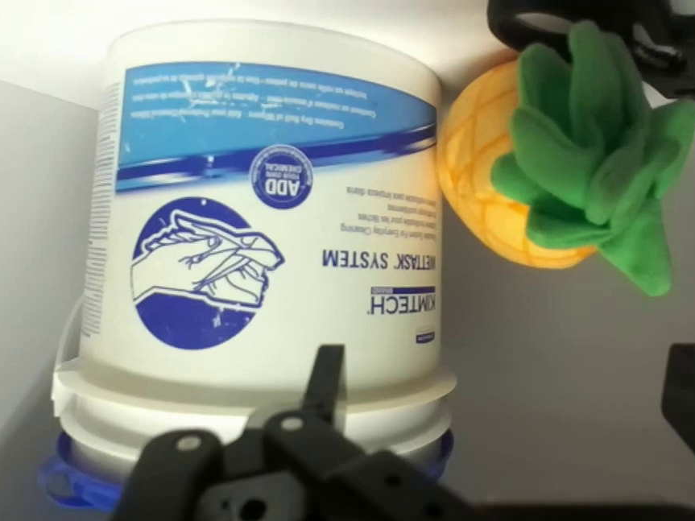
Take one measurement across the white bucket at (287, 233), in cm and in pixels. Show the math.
True size ≈ 15.0 cm
Opposite edges: (86, 264), (441, 246)
Size in the image = sqrt((441 - 86)^2 + (264 - 246)^2) = 355 px
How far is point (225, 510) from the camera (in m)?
0.109
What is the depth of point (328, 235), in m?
0.221
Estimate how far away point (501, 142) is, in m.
0.209
